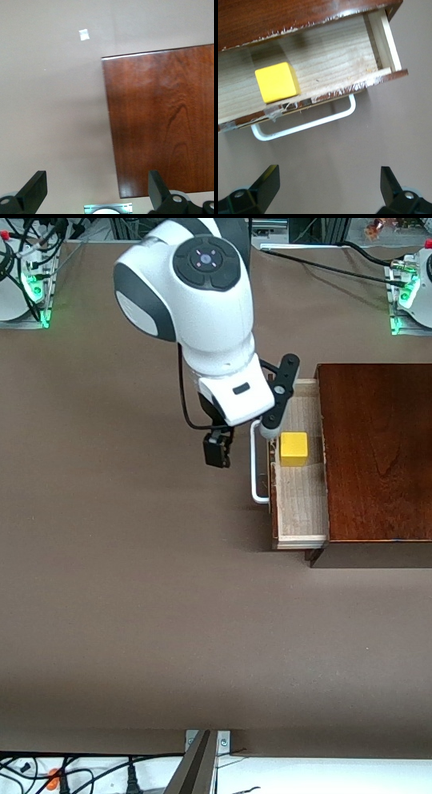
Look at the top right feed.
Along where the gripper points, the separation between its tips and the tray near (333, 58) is 16.1 cm.
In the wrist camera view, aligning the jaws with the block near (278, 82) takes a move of 8.4 cm to the left and 8.6 cm up.
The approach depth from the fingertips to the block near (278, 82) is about 10.1 cm.
